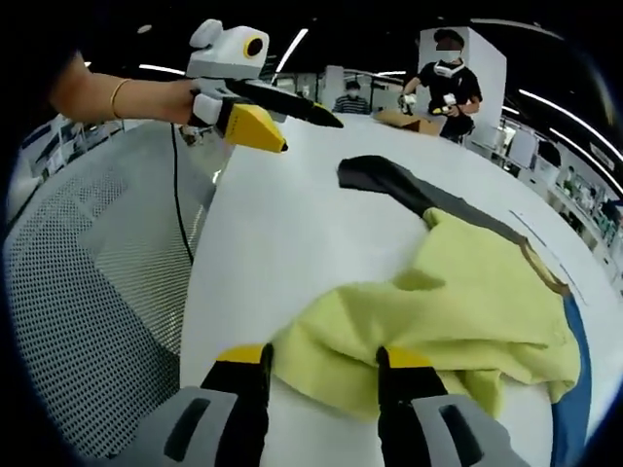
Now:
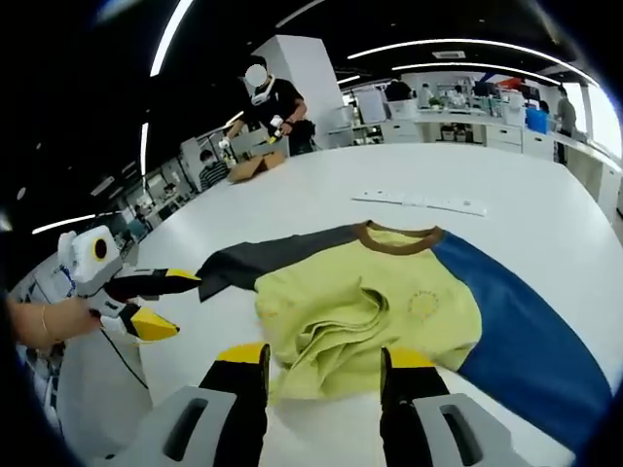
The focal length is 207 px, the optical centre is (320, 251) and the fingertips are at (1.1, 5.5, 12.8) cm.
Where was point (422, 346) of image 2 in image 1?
[557, 365]
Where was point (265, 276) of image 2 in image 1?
[441, 212]
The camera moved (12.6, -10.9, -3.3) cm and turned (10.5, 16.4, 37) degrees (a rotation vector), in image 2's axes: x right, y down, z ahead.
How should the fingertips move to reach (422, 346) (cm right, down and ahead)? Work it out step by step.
Same point in image 1: (557, 365)
Lens distortion: too large to triangulate
Depth by eye: about 15.8 cm
Right of the camera: about 9.3 cm
Down from the camera: about 8.7 cm
Offset = (right, down, depth) - fingertips = (9.3, 8.7, 15.8) - (1.1, 5.5, 12.8) = (8.2, 3.2, 3.0) cm
Is that point where the fingertips would close? no
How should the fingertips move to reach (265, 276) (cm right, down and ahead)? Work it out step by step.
Same point in image 1: (441, 212)
Lens distortion: too large to triangulate
Depth by eye: about 31.6 cm
Right of the camera: about -8.7 cm
Down from the camera: about 4.0 cm
Offset = (right, down, depth) - fingertips = (-8.7, 4.0, 31.6) - (1.1, 5.5, 12.8) = (-9.8, -1.5, 18.8) cm
Is that point where the fingertips would close? no
